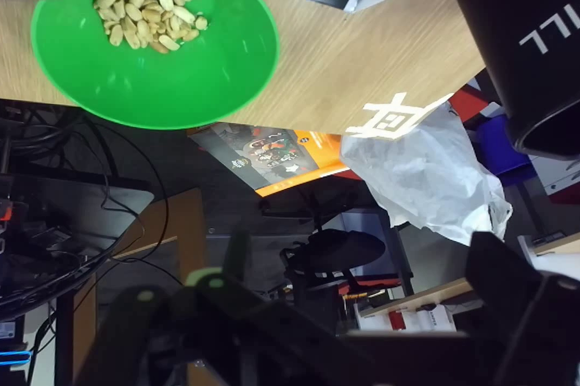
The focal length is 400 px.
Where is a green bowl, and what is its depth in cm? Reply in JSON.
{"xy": [153, 76], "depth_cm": 32.4}
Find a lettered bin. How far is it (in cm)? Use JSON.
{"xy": [559, 32], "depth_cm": 23.9}
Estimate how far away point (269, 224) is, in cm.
294.3
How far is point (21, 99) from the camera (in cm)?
35.6
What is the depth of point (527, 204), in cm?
204.3
